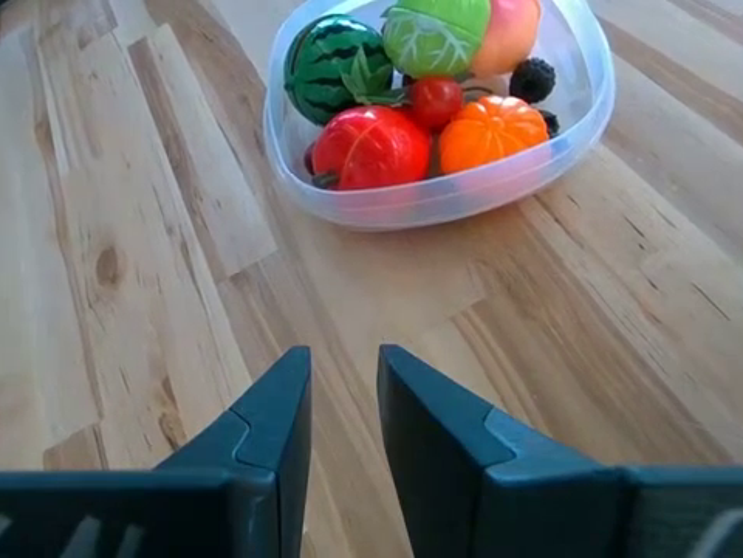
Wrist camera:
[request] If the arm must grab whichever item is horizontally nearer the right edge of the image, which does it take, the dark berry at pixel (533, 76) or the striped green ball at pixel (338, 62)?
[reply] The dark berry.
[request] Suppose the picture is reflected across a vertical line. Would the orange ball at pixel (496, 132) then sit to the left or right of the striped green ball at pixel (338, 62)?
[reply] Left.
